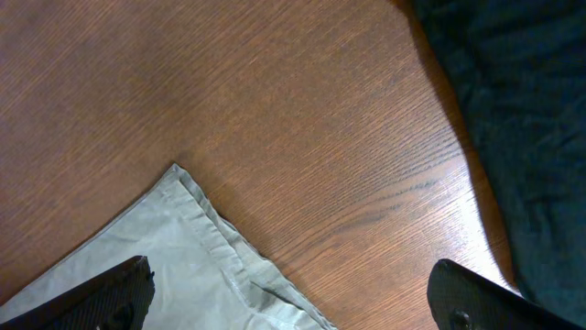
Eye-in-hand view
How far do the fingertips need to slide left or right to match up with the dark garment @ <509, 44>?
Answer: Right 14.8 centimeters
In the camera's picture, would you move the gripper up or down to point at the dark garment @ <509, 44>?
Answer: Up
